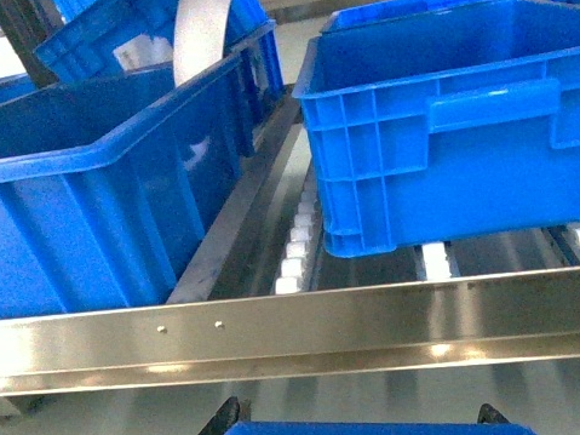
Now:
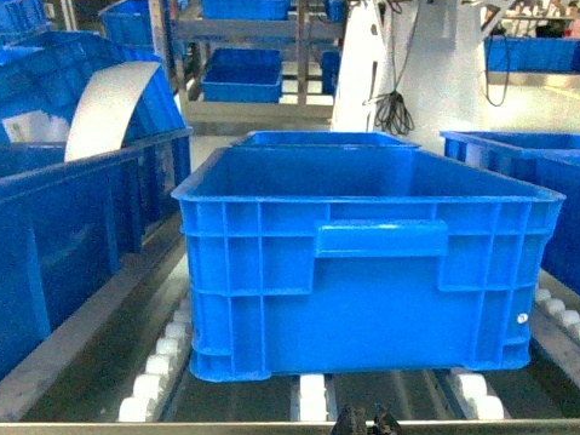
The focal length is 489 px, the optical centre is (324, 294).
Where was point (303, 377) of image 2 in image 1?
[425, 246]
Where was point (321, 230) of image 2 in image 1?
[433, 107]
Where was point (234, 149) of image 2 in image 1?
[326, 37]
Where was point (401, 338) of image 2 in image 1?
[515, 200]
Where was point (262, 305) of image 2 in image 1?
[383, 186]
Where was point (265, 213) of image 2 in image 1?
[379, 99]
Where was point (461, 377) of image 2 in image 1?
[578, 231]
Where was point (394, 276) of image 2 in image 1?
[506, 141]
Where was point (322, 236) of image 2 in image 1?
[434, 113]
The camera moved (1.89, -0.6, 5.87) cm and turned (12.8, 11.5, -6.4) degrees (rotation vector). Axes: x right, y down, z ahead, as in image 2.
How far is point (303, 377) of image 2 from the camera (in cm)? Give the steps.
In image 1: (425, 246)
Lens distortion: small
With the camera's turn undone = (425, 246) rotated by (-12.8, -11.5, 6.4) degrees = (324, 362)
Disparity in x = 324 - 303 = 21 px
Pixels from centre = 324 - 324 = 0 px
Depth = (focal length * move right - pixels from centre * move ahead) / disparity = (489 * 1.89 - 0 * 5.87) / 21 = (924.21 - 0) / 21 = 924.21 / 21 = 44.0 cm
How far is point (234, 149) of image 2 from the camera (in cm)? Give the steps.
In image 1: (326, 37)
Lens distortion: small
With the camera's turn undone = (326, 37) rotated by (-12.8, -11.5, 6.4) degrees = (252, 158)
Disparity in x = 252 - 234 = 18 px
Pixels from centre = 252 - 324 = -72 px
Depth = (focal length * move right - pixels from centre * move ahead) / disparity = (489 * 1.89 - (-72) * 5.87) / 18 = (924.21 - (-422.64)) / 18 = 1346.85 / 18 = 74.8 cm
